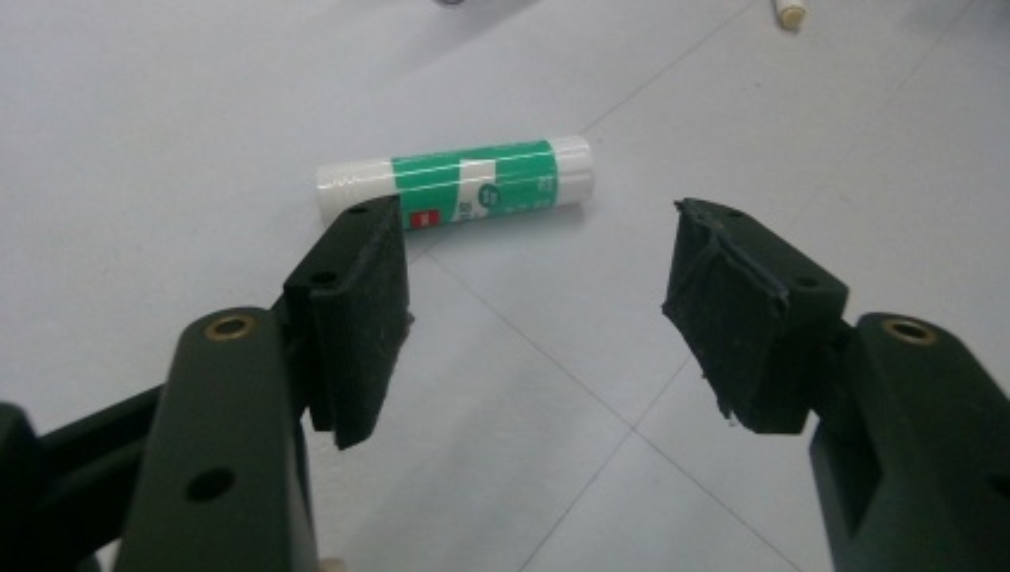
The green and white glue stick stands 2.4 cm high.
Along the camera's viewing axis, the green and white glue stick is 17.5 cm out.
